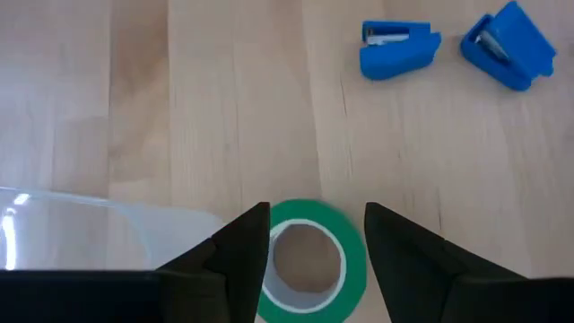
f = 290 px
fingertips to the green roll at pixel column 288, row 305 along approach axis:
10 millimeters
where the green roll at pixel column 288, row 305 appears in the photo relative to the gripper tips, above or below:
below
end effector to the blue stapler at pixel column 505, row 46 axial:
43 millimeters
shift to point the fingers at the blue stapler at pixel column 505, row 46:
87 millimeters to the right, 61 millimeters up
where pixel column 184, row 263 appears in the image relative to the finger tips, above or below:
below
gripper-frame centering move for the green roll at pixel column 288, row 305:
11 millimeters to the left, 54 millimeters down
